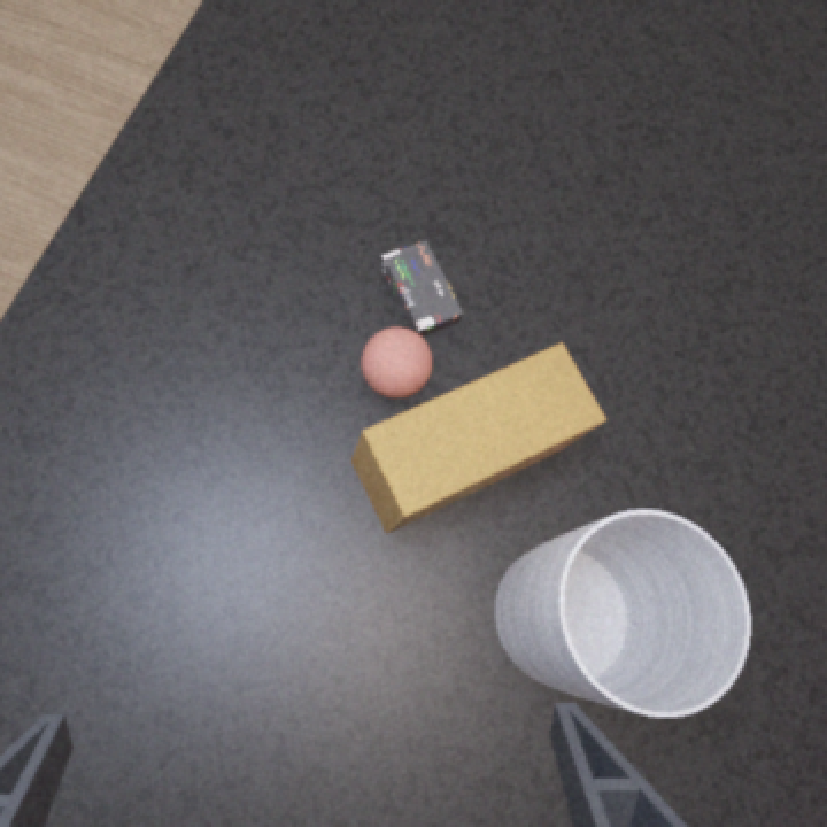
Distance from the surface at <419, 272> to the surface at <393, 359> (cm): 7.9
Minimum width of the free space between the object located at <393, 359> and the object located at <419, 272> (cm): 0.9
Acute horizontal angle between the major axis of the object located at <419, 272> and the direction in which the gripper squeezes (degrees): 67
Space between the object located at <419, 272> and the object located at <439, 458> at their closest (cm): 5.5
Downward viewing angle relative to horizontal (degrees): 71
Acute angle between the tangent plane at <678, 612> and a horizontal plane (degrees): 89
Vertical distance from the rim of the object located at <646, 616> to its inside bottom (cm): 11.3
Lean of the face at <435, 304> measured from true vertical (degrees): 90
